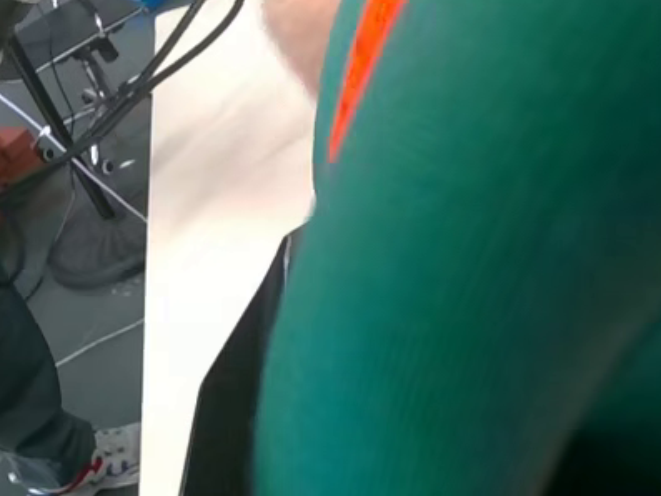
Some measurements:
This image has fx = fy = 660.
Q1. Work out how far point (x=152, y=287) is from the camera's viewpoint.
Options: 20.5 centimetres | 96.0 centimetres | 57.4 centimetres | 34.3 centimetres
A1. 34.3 centimetres

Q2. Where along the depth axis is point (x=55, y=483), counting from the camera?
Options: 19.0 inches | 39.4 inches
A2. 39.4 inches

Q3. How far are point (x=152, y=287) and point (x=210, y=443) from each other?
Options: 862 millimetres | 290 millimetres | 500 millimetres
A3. 290 millimetres

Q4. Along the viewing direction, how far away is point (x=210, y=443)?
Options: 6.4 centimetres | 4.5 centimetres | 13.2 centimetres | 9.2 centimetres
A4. 6.4 centimetres

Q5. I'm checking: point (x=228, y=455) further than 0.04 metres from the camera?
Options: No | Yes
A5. Yes

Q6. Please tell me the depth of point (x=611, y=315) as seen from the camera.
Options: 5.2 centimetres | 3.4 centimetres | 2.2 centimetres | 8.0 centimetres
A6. 5.2 centimetres

